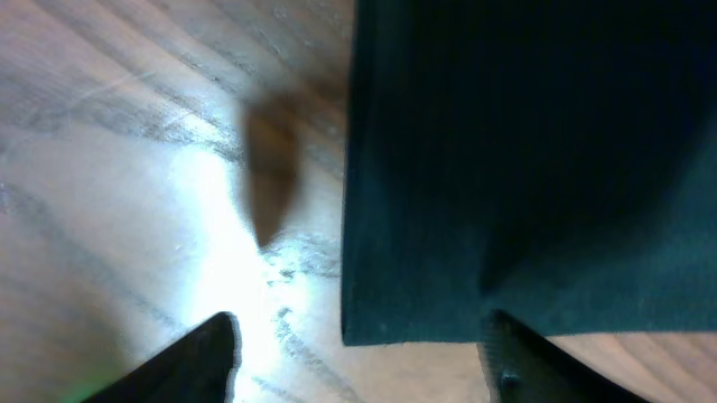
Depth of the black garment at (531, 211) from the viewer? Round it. ~0.11 m
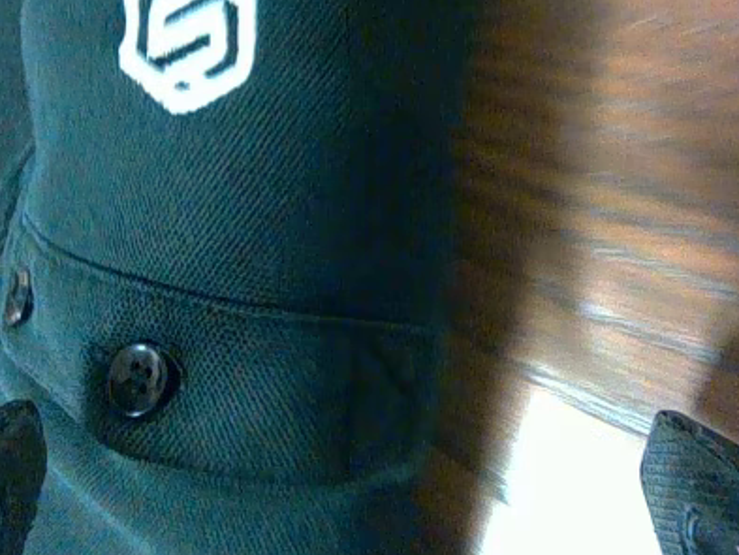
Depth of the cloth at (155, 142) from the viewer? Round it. ~0.10 m
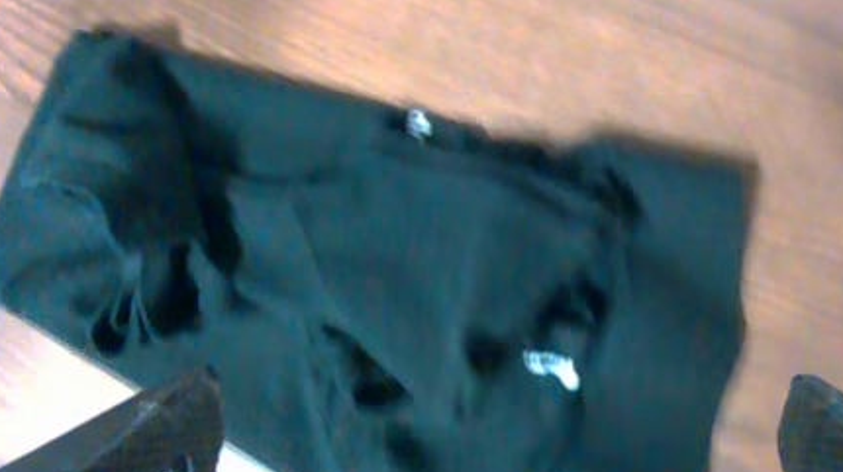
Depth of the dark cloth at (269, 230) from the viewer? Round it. ~0.35 m
